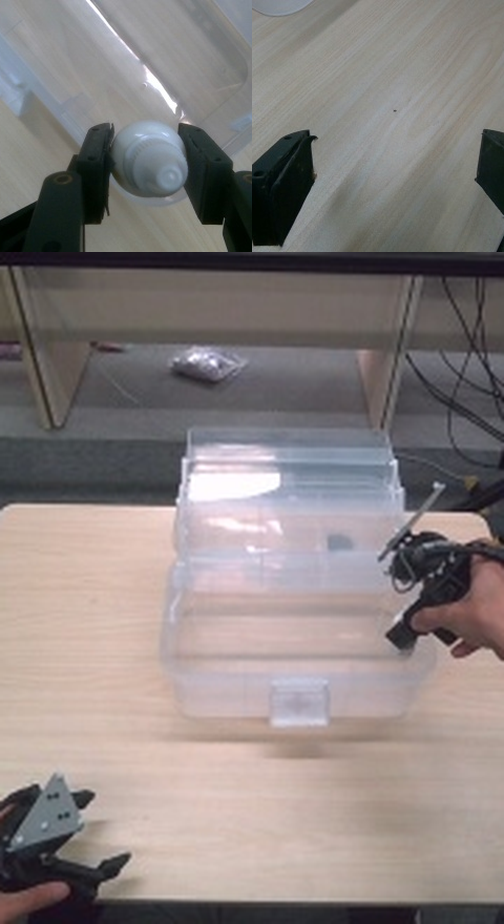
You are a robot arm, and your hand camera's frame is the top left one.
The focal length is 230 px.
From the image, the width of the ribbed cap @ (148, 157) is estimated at 0.028 m.
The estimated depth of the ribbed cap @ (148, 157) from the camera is 0.076 m.
